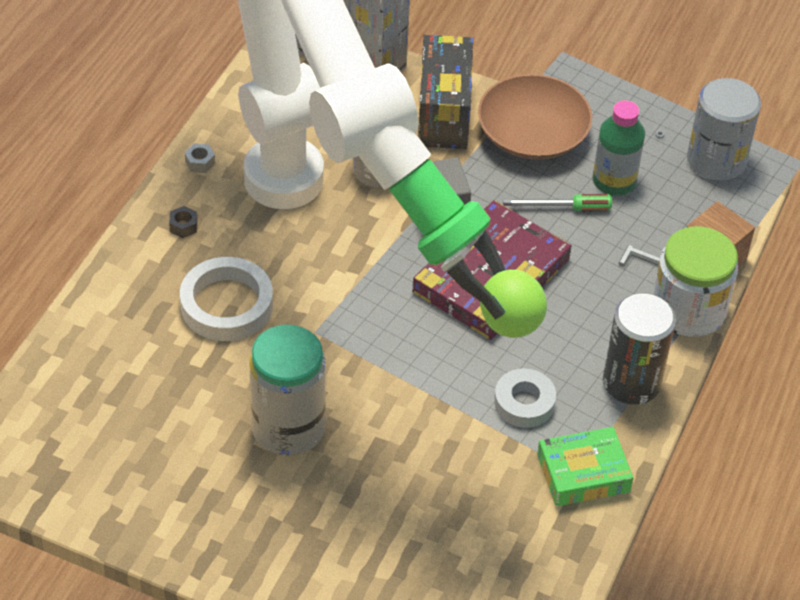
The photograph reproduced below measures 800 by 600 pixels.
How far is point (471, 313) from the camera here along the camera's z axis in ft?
7.296

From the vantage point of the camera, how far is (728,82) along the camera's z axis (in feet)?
7.736

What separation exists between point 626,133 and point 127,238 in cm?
60.1

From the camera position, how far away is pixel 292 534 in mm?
2059

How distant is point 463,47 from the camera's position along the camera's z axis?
2.432 m

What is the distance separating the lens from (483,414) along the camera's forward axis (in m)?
2.166

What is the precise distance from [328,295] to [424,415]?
20.1 centimetres

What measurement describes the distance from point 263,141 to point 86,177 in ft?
4.660

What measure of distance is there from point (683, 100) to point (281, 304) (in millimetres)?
1734

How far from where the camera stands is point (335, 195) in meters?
2.369

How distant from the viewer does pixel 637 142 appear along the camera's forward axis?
2323mm

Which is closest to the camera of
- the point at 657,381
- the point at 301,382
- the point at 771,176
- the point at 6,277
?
the point at 301,382

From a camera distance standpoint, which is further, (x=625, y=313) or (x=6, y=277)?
(x=6, y=277)

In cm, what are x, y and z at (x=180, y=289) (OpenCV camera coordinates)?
(-25.0, -1.2, 223.5)

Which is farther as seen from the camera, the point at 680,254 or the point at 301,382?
the point at 680,254

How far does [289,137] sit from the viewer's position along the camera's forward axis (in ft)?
7.493

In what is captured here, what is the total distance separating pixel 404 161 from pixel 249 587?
0.483 metres

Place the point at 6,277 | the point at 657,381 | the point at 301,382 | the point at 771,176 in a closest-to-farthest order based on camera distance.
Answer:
1. the point at 301,382
2. the point at 657,381
3. the point at 771,176
4. the point at 6,277

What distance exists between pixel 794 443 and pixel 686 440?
18.1 cm

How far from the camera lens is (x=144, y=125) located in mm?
3709

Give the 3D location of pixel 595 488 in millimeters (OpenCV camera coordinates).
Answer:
(207, 200, 2083)

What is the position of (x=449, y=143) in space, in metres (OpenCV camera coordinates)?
(0.061, -0.193, 2.418)

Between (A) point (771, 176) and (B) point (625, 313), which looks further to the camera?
(A) point (771, 176)
